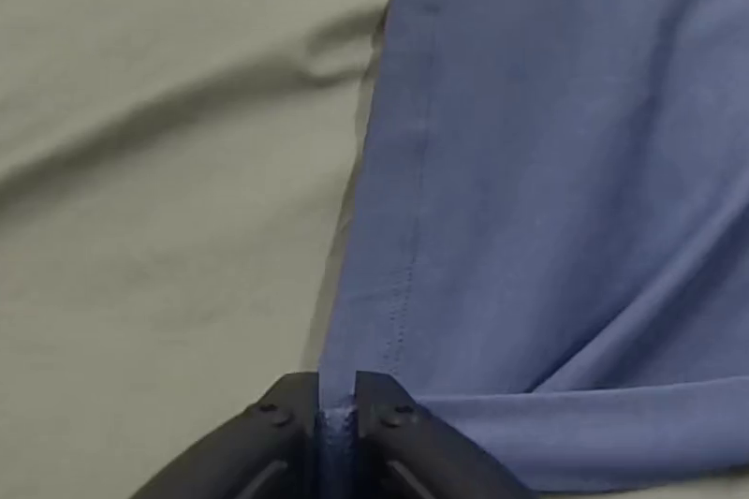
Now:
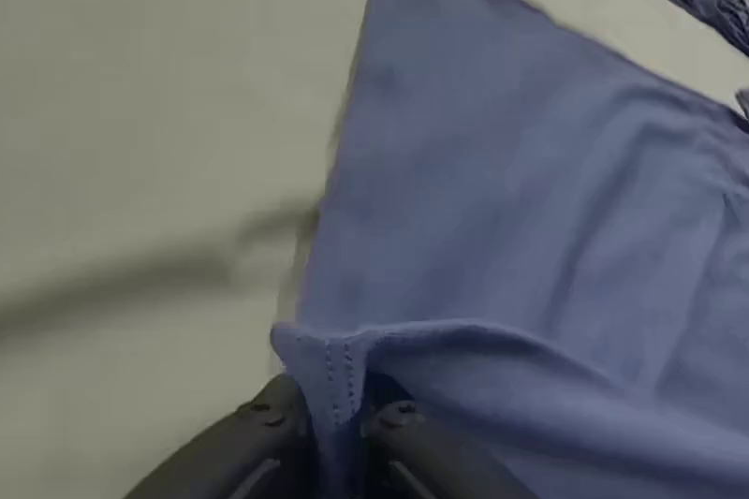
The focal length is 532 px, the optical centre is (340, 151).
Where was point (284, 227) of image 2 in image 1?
[357, 44]
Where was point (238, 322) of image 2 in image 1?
[320, 127]
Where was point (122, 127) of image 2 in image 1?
[193, 5]
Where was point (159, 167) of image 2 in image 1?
[230, 23]
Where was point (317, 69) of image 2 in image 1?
out of view
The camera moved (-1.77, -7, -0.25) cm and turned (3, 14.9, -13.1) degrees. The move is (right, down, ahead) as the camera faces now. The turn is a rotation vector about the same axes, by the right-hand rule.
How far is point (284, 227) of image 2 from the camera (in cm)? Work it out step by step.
Match in image 1: (357, 44)
Lens distortion: small
Without the rotation = (357, 44) rotated by (-3, -14.9, 13.1) degrees = (239, 62)
Disparity in y = 62 - 227 = -165 px
Pixels from centre = 62 - 151 = -89 px
Depth = (focal length * move down - pixels from centre * move ahead) / disparity = (532 * (-7) - (-89) * (-0.25)) / (-165) = (-3724 - 22.25) / (-165) = -3746.25 / (-165) = 22.7 cm
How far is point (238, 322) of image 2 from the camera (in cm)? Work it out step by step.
Match in image 1: (320, 127)
Lens distortion: too large to triangulate
Depth ≈ 19.0 cm
